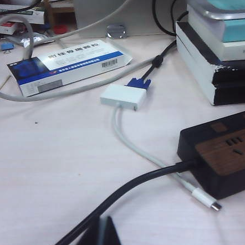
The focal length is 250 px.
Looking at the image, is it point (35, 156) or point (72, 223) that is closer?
point (72, 223)

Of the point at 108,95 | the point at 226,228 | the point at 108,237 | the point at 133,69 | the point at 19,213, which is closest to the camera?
the point at 108,237

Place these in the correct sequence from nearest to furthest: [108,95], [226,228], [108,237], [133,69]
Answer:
[108,237]
[226,228]
[108,95]
[133,69]

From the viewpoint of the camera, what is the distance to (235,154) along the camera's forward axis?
0.767ft

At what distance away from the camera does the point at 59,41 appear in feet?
1.892

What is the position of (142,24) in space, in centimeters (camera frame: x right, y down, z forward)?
(4.6, -22.2, 56.9)

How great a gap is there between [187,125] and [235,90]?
0.280 feet

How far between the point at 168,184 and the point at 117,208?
55mm

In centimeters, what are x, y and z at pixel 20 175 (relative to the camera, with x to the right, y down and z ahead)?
(-10.9, 5.7, 27.3)

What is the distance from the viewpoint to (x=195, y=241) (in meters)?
0.205

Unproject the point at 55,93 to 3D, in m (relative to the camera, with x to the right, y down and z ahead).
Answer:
(-0.103, -0.045, 0.391)

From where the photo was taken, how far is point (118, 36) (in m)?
0.578

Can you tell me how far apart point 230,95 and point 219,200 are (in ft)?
0.533

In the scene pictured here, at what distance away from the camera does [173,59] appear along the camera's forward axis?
0.473 metres

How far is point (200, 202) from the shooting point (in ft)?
0.760

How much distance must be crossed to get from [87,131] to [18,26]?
421 millimetres

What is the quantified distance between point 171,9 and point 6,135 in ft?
1.331

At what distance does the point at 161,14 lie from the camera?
1.771ft

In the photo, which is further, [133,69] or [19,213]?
[133,69]

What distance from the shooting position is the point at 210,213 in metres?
0.223

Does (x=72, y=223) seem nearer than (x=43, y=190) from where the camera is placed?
Yes

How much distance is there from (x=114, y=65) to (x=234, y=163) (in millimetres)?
289

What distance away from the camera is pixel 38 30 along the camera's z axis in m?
0.621
